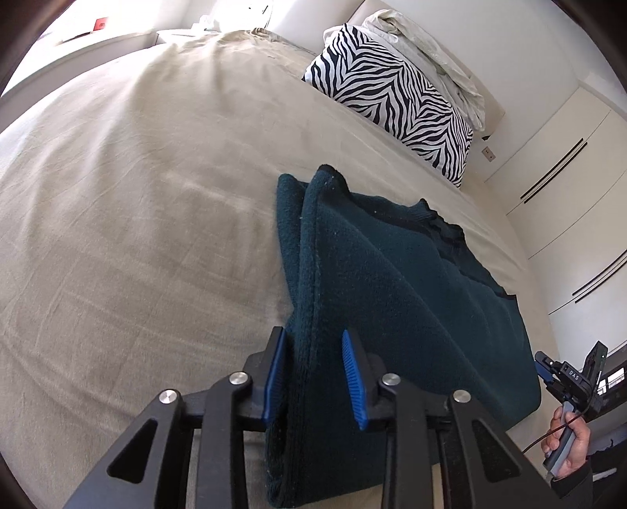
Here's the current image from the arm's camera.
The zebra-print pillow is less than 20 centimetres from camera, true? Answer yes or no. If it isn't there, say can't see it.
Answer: No.
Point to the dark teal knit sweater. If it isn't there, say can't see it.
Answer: (392, 294)
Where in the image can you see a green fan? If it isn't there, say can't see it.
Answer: can't see it
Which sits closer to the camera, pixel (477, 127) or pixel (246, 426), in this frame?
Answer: Pixel (246, 426).
